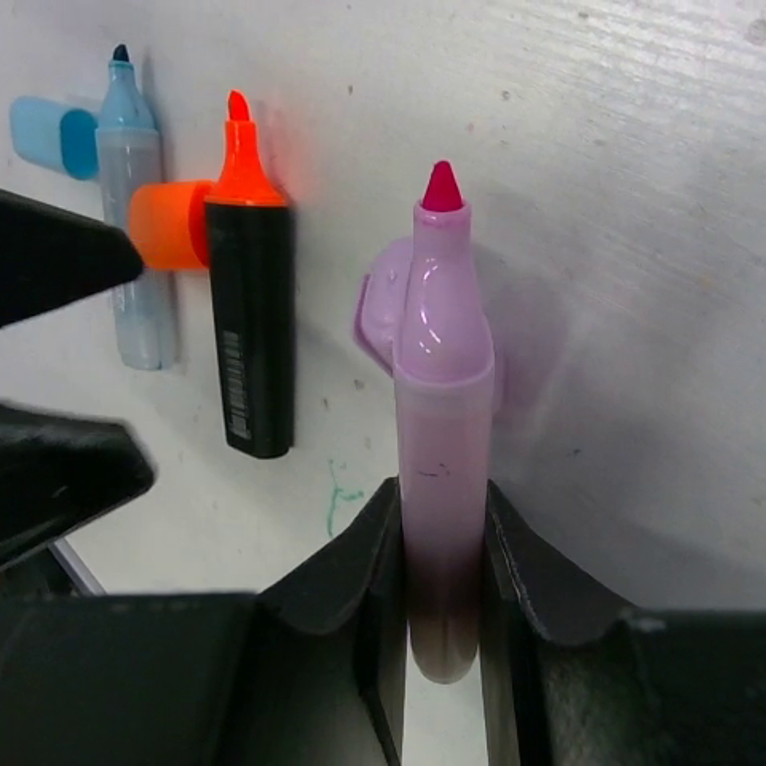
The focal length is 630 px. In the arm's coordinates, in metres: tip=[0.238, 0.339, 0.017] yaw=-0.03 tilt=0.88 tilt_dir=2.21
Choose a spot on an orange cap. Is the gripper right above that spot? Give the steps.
Orange cap: at (168, 211)
Going straight down, the gripper lands at: (459, 460)
Offset right in the picture ≈ -0.094 m
Offset up in the picture ≈ 0.062 m
Picture right, in the arm's axes = (cos(yaw), sin(yaw)) = (cos(-0.03), sin(-0.03)) = (1.000, -0.030)
Picture up, in the arm's axes = (-sin(yaw), cos(yaw)) = (0.030, 1.000)
Move = offset right × picture right + offset up × picture up = -0.094 × (1.000, -0.030) + 0.062 × (0.030, 1.000) = (-0.092, 0.065) m
Target = tip + move = (0.238, 0.339) + (-0.092, 0.065) = (0.146, 0.404) m
Length of the move = √((-0.092)² + 0.065²) = 0.113 m
Lined up (within 0.02 m)? 0.113 ≥ 0.02, so no
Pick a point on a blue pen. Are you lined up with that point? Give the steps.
Blue pen: at (128, 142)
Going straight down, the gripper lands at: (459, 460)
Offset right in the picture ≈ -0.118 m
Offset up in the picture ≈ 0.084 m
Picture right, in the arm's axes = (cos(yaw), sin(yaw)) = (cos(-0.03), sin(-0.03)) = (1.000, -0.030)
Picture up, in the arm's axes = (-sin(yaw), cos(yaw)) = (0.030, 1.000)
Move = offset right × picture right + offset up × picture up = -0.118 × (1.000, -0.030) + 0.084 × (0.030, 1.000) = (-0.115, 0.088) m
Target = tip + move = (0.238, 0.339) + (-0.115, 0.088) = (0.123, 0.427) m
Length of the move = √((-0.115)² + 0.088²) = 0.145 m
Lined up (within 0.02 m)? 0.145 ≥ 0.02, so no
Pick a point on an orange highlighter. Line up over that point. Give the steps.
Orange highlighter: at (249, 219)
Going straight down, the gripper lands at: (459, 460)
Offset right in the picture ≈ -0.056 m
Offset up in the picture ≈ 0.058 m
Picture right, in the arm's axes = (cos(yaw), sin(yaw)) = (cos(-0.03), sin(-0.03)) = (1.000, -0.030)
Picture up, in the arm's axes = (-sin(yaw), cos(yaw)) = (0.030, 1.000)
Move = offset right × picture right + offset up × picture up = -0.056 × (1.000, -0.030) + 0.058 × (0.030, 1.000) = (-0.054, 0.060) m
Target = tip + move = (0.238, 0.339) + (-0.054, 0.060) = (0.184, 0.399) m
Length of the move = √((-0.054)² + 0.060²) = 0.081 m
Lined up before moving (within 0.02 m)? 0.081 ≥ 0.02, so no
